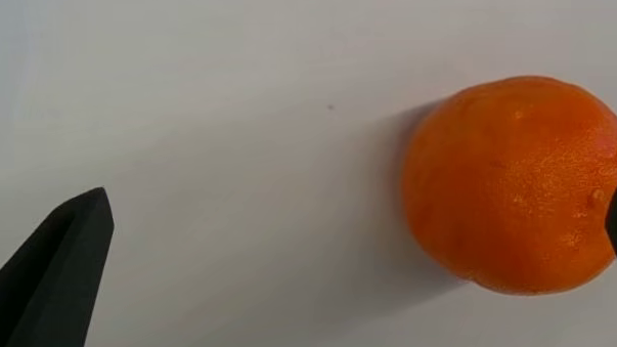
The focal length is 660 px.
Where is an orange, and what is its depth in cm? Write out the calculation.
Location: (520, 158)
Edge pixels: (478, 283), (558, 80)
Size in the image = √((558 - 478)² + (283 - 80)²) = 218 px
Physical size ≈ 6.7 cm
Distance from the camera = focal length · physical size / size in the image = 660 · 6.7 / 218 = 20.3 cm
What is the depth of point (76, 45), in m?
0.219
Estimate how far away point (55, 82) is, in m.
0.219
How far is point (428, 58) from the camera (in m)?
0.252
